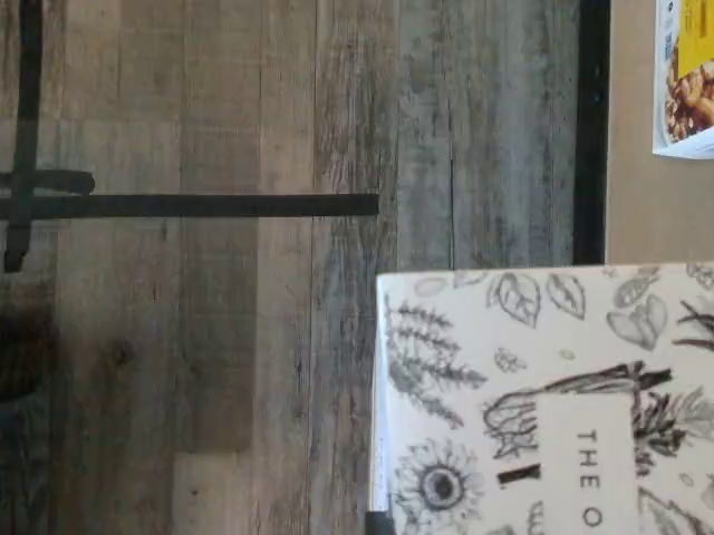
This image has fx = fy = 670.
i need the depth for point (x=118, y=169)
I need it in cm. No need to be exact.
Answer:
57
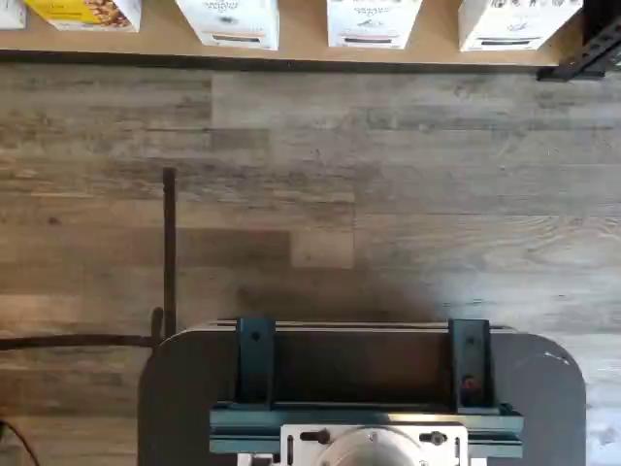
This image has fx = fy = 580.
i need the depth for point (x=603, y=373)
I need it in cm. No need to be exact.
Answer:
98
